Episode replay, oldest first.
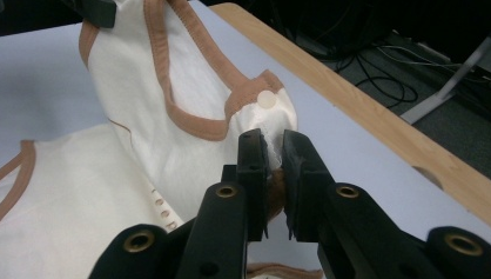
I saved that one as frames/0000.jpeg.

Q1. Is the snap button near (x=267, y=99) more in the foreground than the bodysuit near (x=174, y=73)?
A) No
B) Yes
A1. B

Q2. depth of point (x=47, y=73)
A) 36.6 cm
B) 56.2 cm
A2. A

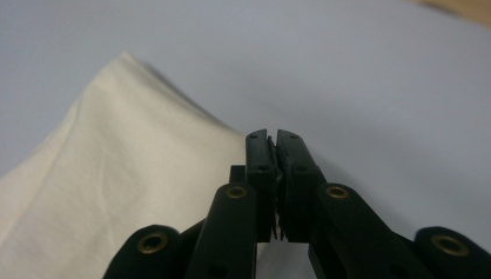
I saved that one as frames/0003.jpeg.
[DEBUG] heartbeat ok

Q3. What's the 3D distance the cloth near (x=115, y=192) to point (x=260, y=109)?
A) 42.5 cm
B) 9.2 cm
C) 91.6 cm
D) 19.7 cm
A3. B

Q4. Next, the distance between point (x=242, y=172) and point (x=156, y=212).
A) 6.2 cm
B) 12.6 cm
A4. A

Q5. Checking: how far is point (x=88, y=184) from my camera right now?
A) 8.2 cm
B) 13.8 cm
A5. B

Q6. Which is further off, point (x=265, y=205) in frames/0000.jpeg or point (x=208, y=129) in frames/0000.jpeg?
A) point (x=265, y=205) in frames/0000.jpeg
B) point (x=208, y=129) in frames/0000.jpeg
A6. B

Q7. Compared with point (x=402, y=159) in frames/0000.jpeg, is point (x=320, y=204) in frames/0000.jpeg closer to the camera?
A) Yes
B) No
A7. A

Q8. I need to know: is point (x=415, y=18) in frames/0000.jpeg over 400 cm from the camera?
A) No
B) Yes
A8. A

